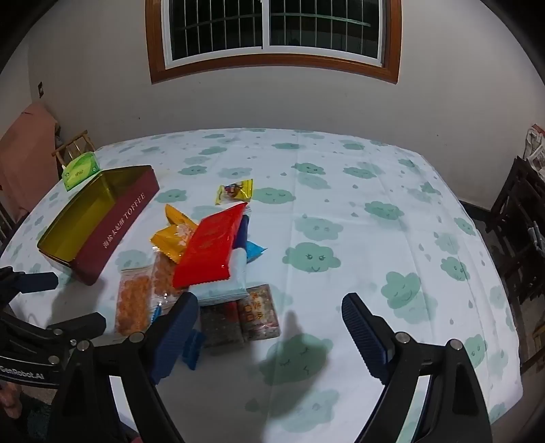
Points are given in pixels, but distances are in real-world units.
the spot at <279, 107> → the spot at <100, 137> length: 1572 millimeters
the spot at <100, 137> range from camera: 1257 millimeters
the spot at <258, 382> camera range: 149 millimeters
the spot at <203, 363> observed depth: 160 millimeters
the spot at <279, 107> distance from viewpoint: 1064 millimeters
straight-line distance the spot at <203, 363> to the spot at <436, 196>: 507 millimeters
